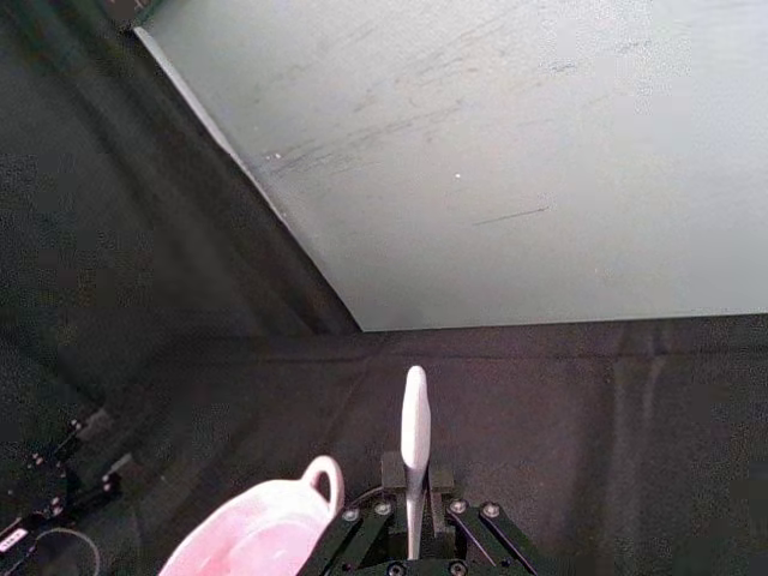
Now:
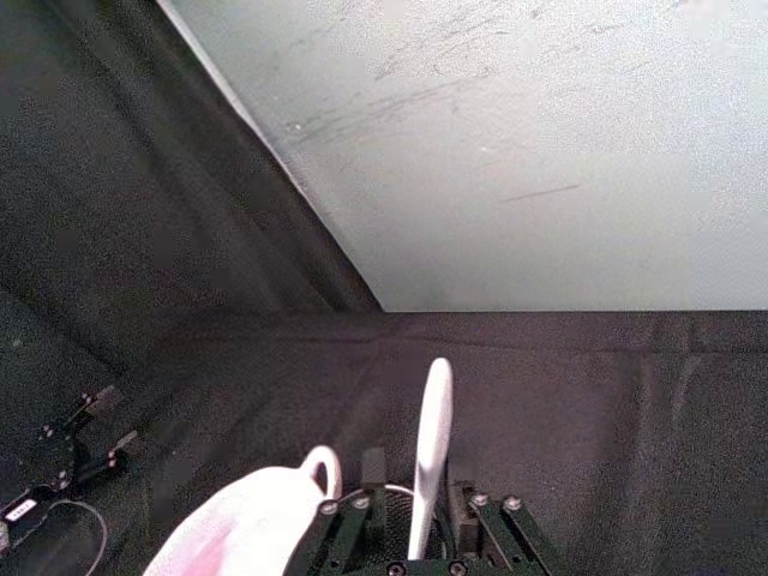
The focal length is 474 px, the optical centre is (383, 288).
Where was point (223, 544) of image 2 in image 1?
[226, 559]
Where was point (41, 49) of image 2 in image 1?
[22, 82]
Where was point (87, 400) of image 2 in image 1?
[76, 426]
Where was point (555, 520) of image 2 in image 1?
[544, 513]
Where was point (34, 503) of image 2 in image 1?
[25, 532]
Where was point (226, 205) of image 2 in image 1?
[206, 232]
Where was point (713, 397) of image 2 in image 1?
[677, 394]
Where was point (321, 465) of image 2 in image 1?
[322, 474]
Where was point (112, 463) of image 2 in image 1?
[107, 487]
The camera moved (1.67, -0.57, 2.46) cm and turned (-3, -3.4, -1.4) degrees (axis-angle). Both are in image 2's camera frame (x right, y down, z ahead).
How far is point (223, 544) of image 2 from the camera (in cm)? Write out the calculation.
Match in image 1: (226, 559)
Lens distortion: small
Without the rotation = (226, 559) rotated by (3, 3.4, 1.4) degrees = (255, 519)
Shift in x = 255 - 223 = 32 px
Pixels from centre = 255 - 383 = -128 px
Depth = (focal length * move right - pixels from centre * move ahead) / shift = (474 * 1.67 - (-128) * 2.46) / 32 = (791.58 - (-314.88)) / 32 = 1106.46 / 32 = 34.6 cm
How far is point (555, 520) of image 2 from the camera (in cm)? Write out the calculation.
Match in image 1: (544, 513)
Lens distortion: small
Without the rotation = (544, 513) rotated by (3, 3.4, 1.4) degrees = (567, 492)
Shift in y = 492 - 520 = -28 px
Pixels from centre = 492 - 288 = 204 px
Depth = (focal length * move down - pixels from centre * move ahead) / shift = (474 * (-0.57) - 204 * 2.46) / (-28) = (-270.18 - 501.84) / (-28) = -772.02 / (-28) = 27.6 cm
